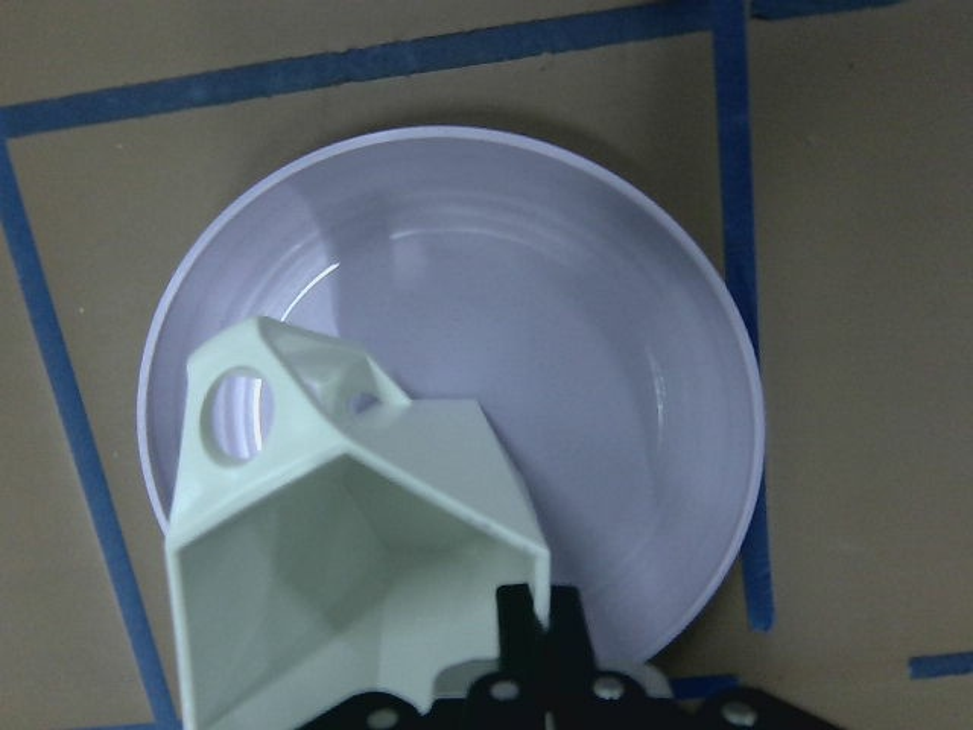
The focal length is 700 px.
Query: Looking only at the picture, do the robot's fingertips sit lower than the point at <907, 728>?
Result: no
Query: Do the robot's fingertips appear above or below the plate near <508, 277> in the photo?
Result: below
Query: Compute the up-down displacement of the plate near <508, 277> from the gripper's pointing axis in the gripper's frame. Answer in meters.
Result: 0.079 up
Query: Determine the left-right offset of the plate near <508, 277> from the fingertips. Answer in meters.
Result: 0.007 left
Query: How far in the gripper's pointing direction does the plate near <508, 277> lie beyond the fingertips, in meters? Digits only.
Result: 0.078
